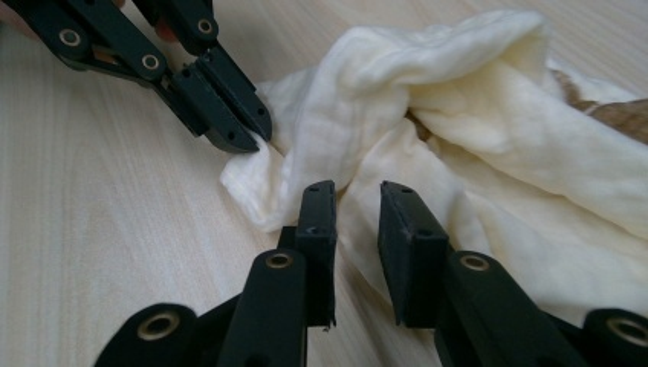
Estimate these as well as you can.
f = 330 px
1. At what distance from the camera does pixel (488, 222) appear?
9.5 cm.
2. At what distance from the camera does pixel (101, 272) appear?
13.0 cm.
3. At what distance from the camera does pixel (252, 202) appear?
10.8 cm.
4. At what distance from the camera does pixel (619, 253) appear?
9.2 cm.
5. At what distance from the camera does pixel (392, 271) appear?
8.1 cm.
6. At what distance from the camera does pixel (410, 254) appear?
6.9 cm.
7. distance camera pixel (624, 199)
8.9 cm.
